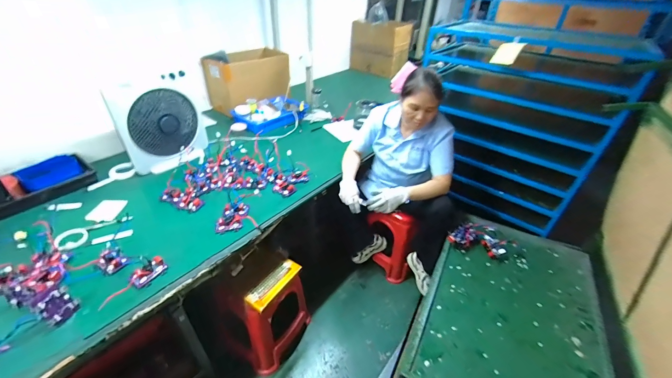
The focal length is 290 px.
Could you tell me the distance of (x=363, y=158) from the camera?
1535 millimetres

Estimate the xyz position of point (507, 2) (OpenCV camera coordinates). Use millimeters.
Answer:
(1306, -1418, 2173)

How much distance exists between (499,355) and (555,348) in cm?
19.8

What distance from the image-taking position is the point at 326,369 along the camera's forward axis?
138.6 centimetres

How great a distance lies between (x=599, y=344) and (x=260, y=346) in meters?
1.252

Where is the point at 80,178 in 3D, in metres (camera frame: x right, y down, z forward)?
(-1.165, -0.047, 1.301)

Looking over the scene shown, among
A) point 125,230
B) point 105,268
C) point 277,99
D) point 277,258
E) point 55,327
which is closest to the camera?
point 55,327

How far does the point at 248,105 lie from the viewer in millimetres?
1909

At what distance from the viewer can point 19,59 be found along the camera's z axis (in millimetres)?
1332

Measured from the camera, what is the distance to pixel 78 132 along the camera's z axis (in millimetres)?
1584

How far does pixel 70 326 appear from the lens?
79.0 cm

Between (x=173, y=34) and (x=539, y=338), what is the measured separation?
258.9 centimetres

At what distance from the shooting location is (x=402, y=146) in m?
1.417

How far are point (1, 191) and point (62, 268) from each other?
0.523 m

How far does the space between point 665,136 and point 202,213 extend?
1.506 metres

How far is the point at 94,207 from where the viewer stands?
3.890 ft

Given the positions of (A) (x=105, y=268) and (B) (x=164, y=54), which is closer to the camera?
(A) (x=105, y=268)

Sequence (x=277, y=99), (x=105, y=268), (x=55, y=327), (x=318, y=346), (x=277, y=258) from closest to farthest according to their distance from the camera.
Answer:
(x=55, y=327)
(x=105, y=268)
(x=277, y=258)
(x=318, y=346)
(x=277, y=99)

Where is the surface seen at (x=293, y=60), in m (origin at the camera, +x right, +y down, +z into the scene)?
(-0.327, -0.981, 2.174)

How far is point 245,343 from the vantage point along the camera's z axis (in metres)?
1.350

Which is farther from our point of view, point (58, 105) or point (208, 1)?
point (208, 1)

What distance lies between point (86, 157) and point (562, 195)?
2570 millimetres
